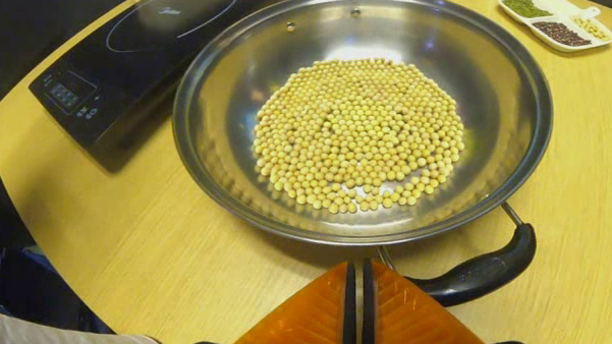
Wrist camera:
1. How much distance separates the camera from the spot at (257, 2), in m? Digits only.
0.344
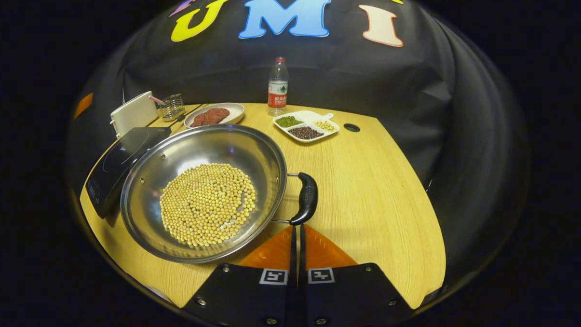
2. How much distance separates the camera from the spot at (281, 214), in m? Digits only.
0.214
